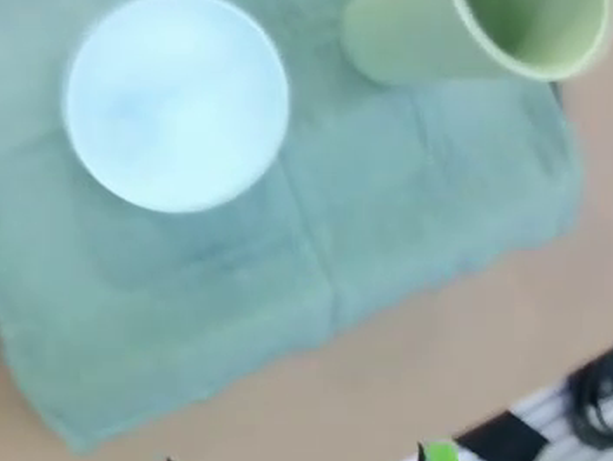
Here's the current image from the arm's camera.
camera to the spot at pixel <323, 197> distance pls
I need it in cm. Depth: 38.9 cm.
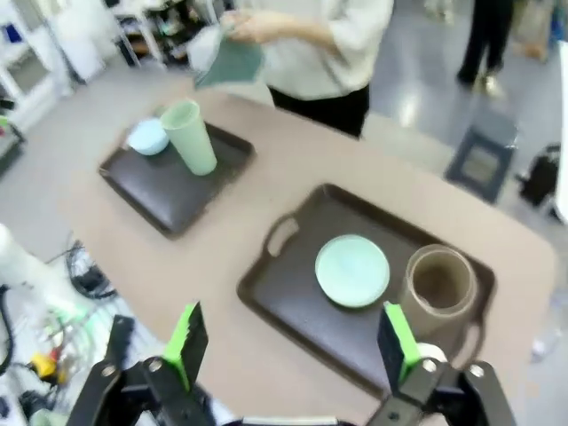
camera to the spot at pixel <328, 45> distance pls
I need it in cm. Depth: 64.3 cm.
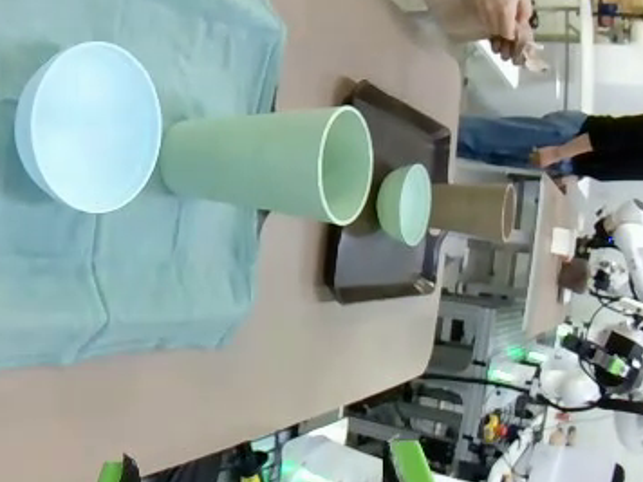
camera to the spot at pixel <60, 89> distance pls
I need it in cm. Depth: 40.7 cm.
